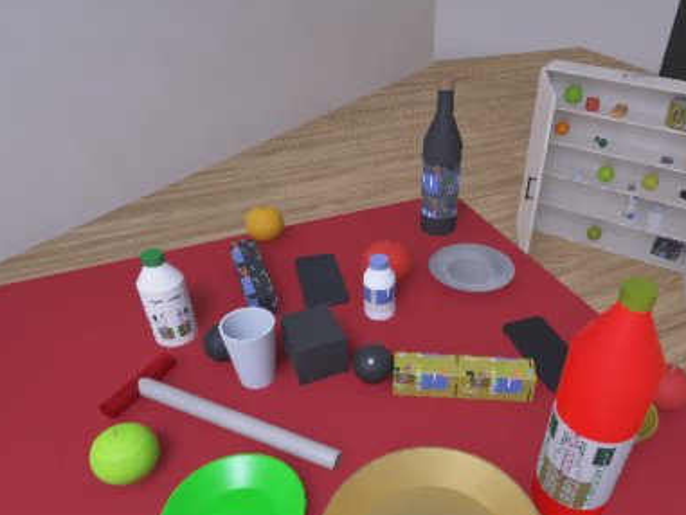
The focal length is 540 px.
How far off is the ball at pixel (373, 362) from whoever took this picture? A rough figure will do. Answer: 740 mm
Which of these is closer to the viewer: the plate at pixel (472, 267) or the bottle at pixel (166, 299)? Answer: The bottle
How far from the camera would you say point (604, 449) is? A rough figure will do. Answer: 482 mm
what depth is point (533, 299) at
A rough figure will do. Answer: 919 mm
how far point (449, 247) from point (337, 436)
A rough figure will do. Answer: 482 mm
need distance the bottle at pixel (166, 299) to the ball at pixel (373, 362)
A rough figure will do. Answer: 315 mm
